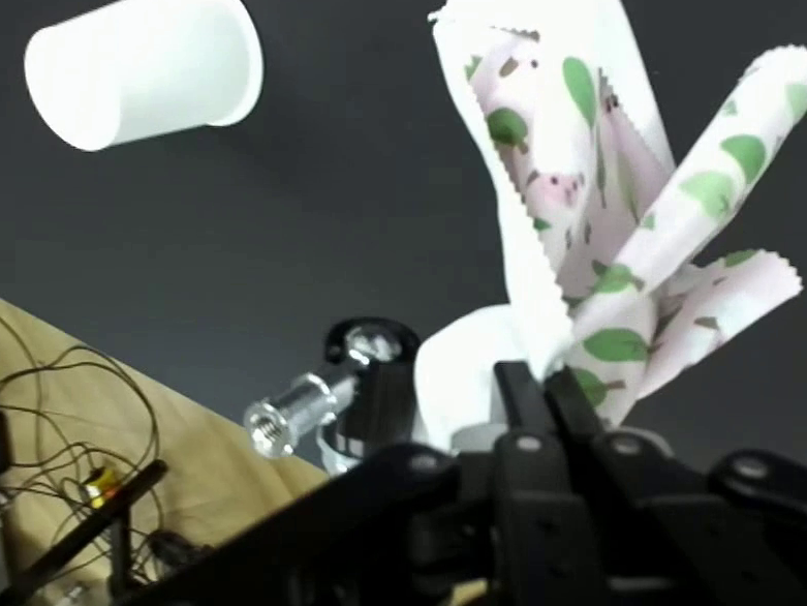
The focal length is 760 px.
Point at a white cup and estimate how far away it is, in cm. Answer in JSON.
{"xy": [141, 69], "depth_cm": 39.4}
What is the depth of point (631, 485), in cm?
11.6
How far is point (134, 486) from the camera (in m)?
2.042
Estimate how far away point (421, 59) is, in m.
0.415
